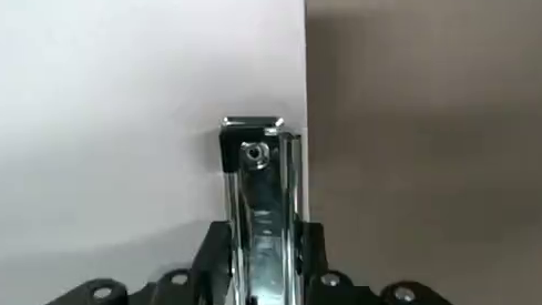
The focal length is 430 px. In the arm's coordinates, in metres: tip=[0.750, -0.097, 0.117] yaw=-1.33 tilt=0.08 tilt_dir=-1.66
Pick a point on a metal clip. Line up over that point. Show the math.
Metal clip: at (258, 199)
Where the gripper would land: (268, 245)
Offset right in the picture ≈ -0.003 m
Offset up in the picture ≈ 0.020 m
Picture right, in the arm's axes = (cos(yaw), sin(yaw)) = (cos(-1.33), sin(-1.33)) = (0.238, -0.971)
Picture up, in the arm's axes = (-sin(yaw), cos(yaw)) = (0.971, 0.238)
Move = offset right × picture right + offset up × picture up = -0.003 × (0.238, -0.971) + 0.020 × (0.971, 0.238) = (0.019, 0.008) m
Target = tip + move = (0.750, -0.097) + (0.019, 0.008) = (0.769, -0.089) m
Distance to move = √(0.019² + 0.008²) = 0.021 m
Lined up already (within 0.02 m)? 0.021 ≥ 0.02, so no
